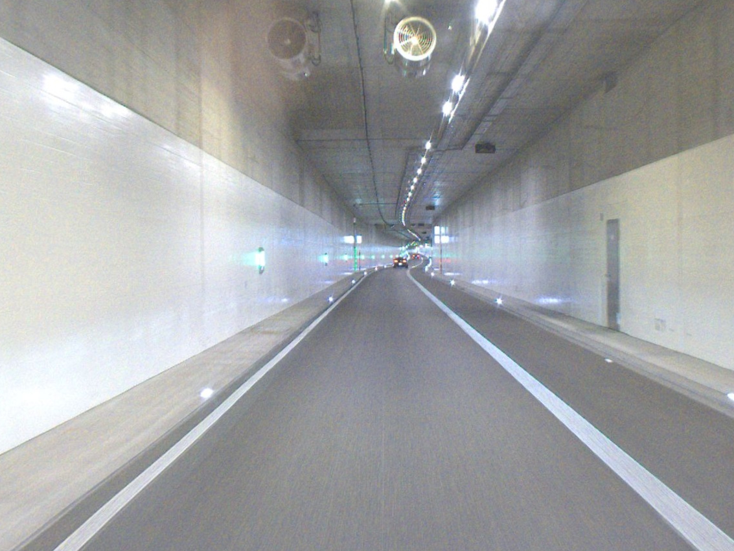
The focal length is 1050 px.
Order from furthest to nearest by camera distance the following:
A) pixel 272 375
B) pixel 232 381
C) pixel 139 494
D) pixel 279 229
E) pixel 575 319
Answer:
pixel 279 229, pixel 575 319, pixel 272 375, pixel 232 381, pixel 139 494

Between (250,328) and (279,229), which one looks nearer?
(250,328)

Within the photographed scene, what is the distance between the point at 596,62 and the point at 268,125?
29.7ft

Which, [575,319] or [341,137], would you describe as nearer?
[575,319]

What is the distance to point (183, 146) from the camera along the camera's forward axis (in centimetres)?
1478

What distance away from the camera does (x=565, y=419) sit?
10079 millimetres

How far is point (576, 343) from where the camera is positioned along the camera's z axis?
61.3 feet

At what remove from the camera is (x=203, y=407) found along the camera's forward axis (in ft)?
35.4

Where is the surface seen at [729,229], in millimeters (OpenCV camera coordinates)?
(4918, -595, 13979)

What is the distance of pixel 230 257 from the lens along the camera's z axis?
1943 cm

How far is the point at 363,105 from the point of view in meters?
29.7

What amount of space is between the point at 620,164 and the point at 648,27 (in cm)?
439

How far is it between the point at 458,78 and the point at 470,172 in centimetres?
2364

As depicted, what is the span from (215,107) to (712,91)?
8163 millimetres

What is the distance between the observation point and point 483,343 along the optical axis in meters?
19.1

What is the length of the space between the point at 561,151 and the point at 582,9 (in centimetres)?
1306

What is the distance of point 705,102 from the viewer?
14998 millimetres

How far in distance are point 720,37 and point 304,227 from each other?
23288 millimetres

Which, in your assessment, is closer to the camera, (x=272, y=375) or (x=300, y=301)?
(x=272, y=375)

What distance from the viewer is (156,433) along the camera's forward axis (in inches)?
361

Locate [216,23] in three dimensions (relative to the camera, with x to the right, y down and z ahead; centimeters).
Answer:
(-257, -410, 1790)

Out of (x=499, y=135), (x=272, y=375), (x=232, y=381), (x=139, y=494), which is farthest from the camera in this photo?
(x=499, y=135)

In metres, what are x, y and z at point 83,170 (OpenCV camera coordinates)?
(-2.68, -0.95, 10.04)
